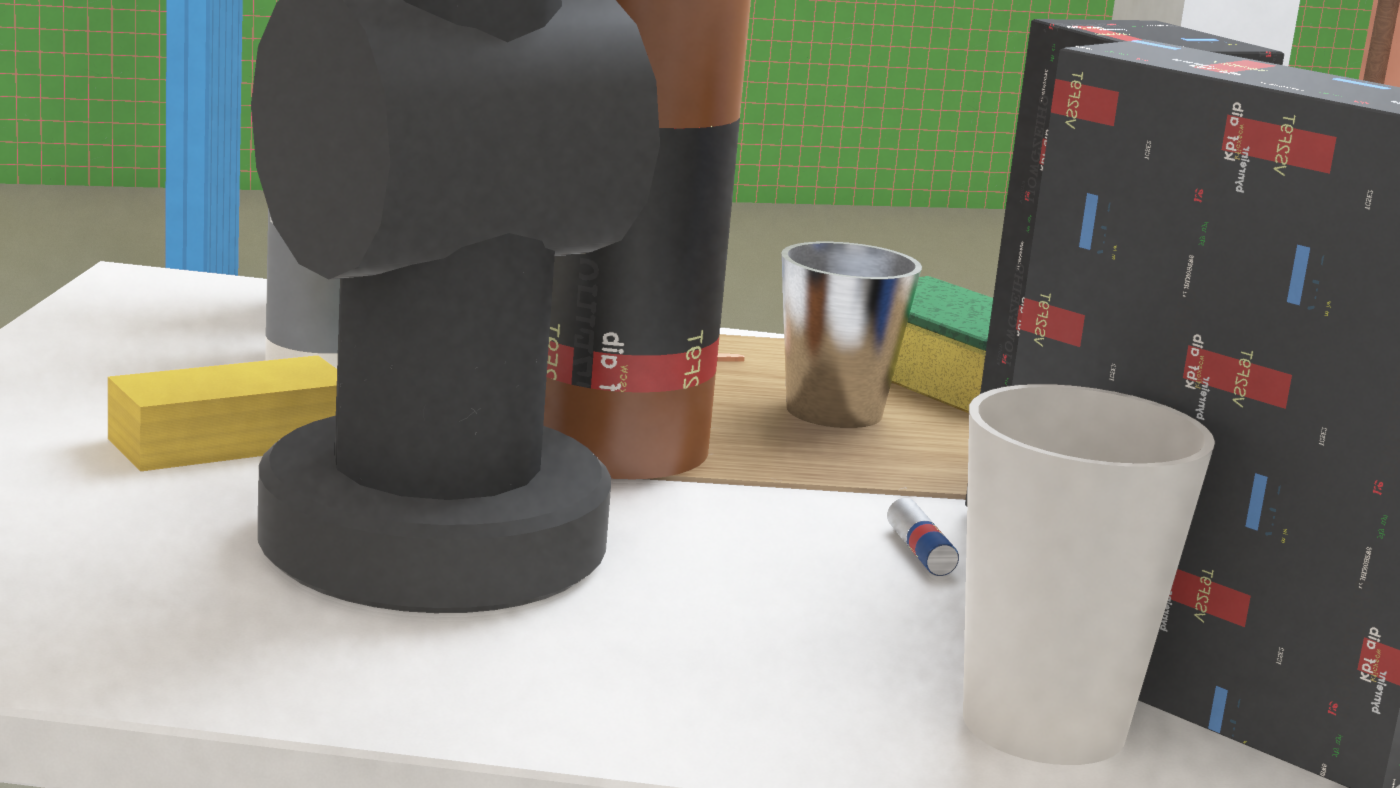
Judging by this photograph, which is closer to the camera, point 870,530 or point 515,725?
point 515,725

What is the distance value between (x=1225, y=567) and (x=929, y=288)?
1.338 ft

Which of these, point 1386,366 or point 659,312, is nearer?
point 1386,366

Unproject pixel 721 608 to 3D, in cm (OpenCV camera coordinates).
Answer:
(0.8, 8.1, 77.2)

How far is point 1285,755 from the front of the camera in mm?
691

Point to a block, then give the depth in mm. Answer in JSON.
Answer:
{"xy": [216, 410], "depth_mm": 862}

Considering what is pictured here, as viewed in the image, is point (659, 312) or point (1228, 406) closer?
point (1228, 406)

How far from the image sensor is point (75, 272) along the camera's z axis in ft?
12.12

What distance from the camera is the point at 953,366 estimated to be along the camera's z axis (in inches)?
39.96

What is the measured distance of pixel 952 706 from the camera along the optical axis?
0.71 metres

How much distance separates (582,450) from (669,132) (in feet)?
0.45

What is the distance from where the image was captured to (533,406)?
77.2 cm

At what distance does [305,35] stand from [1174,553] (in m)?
0.35

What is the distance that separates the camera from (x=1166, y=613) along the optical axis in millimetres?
712

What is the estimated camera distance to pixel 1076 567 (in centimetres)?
64.6

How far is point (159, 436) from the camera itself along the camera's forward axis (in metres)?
0.85

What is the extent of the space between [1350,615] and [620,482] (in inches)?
13.18

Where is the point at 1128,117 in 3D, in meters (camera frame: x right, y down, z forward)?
(0.145, -0.093, 0.687)
